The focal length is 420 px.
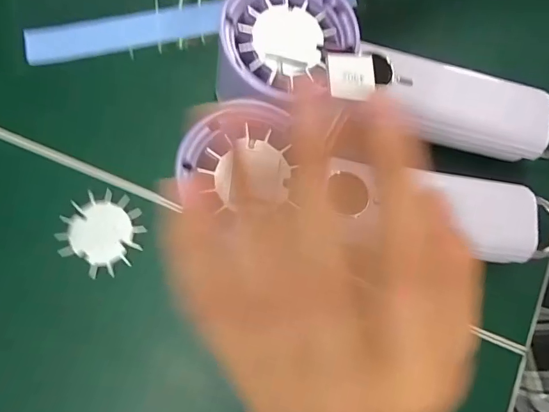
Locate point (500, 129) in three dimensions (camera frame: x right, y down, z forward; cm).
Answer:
(11.7, -4.0, 21.5)

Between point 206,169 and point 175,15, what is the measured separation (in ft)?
0.414

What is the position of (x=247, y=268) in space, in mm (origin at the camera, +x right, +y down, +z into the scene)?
(-11, 26, 172)

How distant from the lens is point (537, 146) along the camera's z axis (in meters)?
0.218

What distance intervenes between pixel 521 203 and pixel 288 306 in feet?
0.448

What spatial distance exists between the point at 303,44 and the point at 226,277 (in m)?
0.111

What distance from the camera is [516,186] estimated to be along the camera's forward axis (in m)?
0.218

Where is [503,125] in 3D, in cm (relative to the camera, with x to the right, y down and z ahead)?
(11.9, -4.2, 21.6)

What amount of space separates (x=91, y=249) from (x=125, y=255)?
1.8 cm

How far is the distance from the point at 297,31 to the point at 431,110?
0.077 meters

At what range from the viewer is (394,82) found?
0.679 feet

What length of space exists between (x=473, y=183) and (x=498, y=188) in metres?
0.013

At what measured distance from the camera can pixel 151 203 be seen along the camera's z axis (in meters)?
0.231

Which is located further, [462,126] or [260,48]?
[462,126]

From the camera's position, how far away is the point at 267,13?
191 mm

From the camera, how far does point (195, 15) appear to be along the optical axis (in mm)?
251

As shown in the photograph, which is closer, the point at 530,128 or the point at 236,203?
the point at 236,203

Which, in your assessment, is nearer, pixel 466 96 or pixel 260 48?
pixel 260 48

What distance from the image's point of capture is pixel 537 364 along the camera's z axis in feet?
0.988

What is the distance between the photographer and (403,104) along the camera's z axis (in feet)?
0.675

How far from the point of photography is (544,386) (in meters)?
0.294
